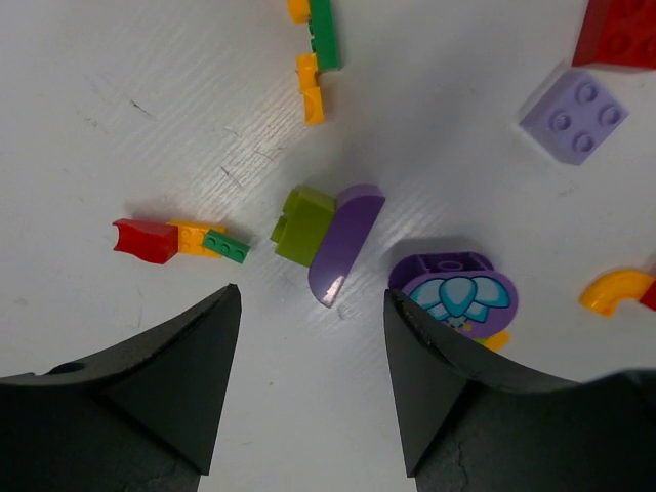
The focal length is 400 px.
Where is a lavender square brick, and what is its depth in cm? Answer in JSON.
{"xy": [574, 116], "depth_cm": 18.7}
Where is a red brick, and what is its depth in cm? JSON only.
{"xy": [620, 36], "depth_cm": 17.8}
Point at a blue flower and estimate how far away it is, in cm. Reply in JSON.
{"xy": [456, 292], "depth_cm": 20.3}
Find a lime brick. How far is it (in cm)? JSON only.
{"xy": [304, 223], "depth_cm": 19.3}
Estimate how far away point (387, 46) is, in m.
0.20
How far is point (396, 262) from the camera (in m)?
0.23
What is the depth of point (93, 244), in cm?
23.1
